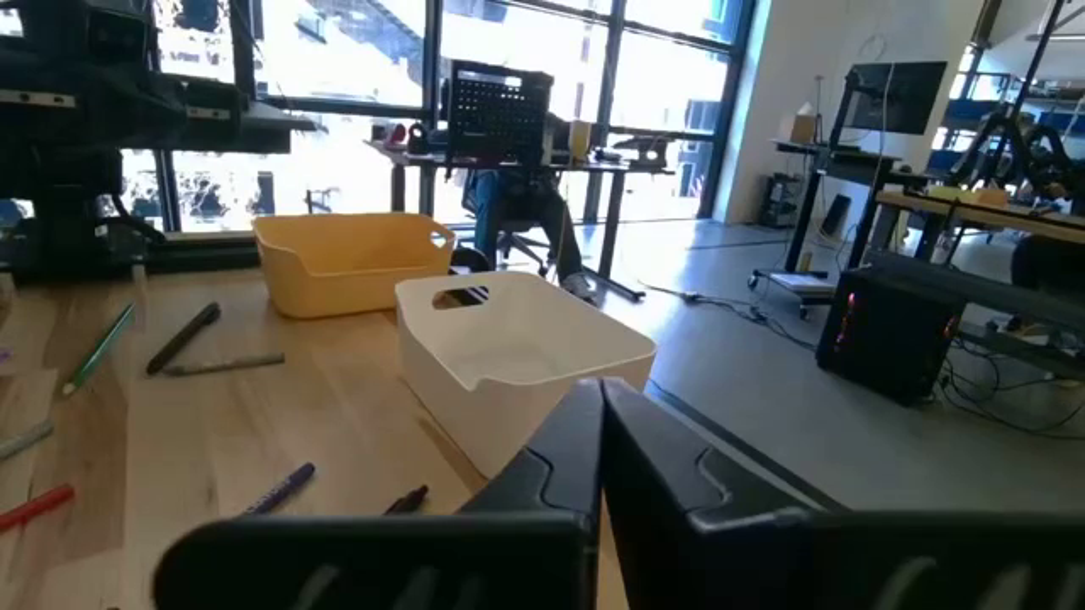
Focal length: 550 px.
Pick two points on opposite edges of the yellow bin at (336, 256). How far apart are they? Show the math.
True size ≈ 18.2 cm
Opposite edges: (262, 268), (447, 262)
Apparent size = √((447 − 262)² + (268 − 262)²) = 185 px
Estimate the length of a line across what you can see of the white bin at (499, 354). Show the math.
True size ≈ 15.4 cm
Opposite edges: (420, 395), (580, 300)
Apparent size = √((580 − 420)² + (395 − 300)²) = 186 px
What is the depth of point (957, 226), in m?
2.702
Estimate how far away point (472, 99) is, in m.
2.390
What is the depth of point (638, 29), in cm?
460.7
